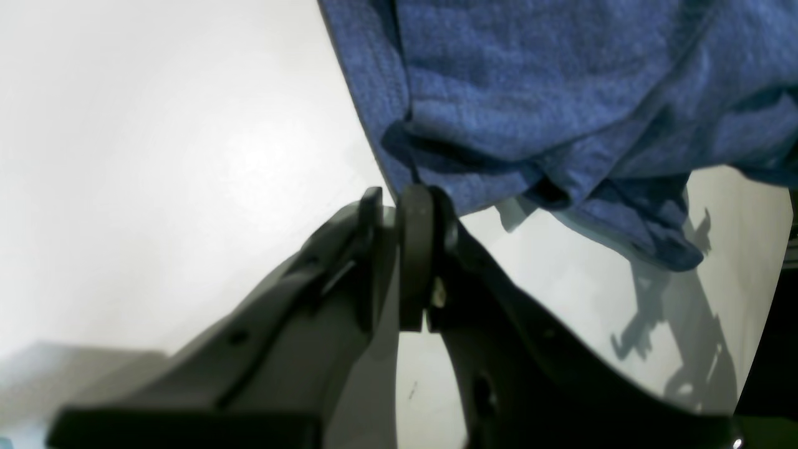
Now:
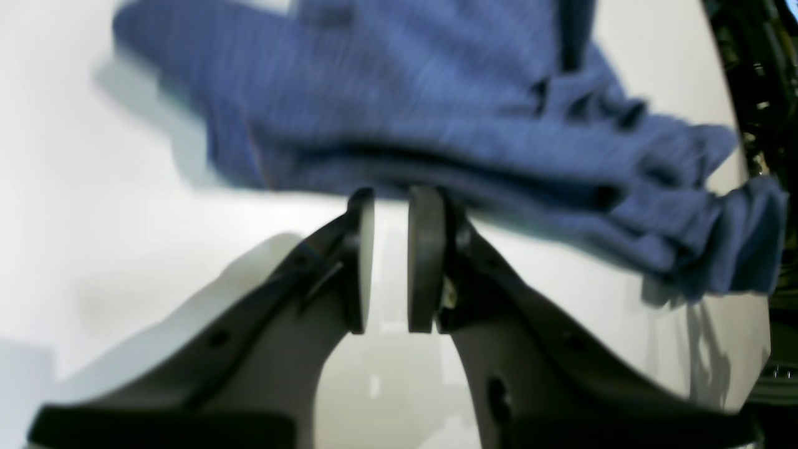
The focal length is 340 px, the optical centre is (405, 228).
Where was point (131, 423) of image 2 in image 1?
on the gripper
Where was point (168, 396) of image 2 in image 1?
on the gripper
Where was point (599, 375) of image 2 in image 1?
on the gripper
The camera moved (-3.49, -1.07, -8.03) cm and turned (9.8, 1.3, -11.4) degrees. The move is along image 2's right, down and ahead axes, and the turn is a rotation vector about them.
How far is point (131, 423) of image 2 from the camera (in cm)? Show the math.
Same point in image 1: it moves with the camera, so can't triangulate
Depth by eye ≈ 3.9 cm
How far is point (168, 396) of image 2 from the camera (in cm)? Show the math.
Same point in image 1: it moves with the camera, so can't triangulate
Depth by eye ≈ 4.8 cm
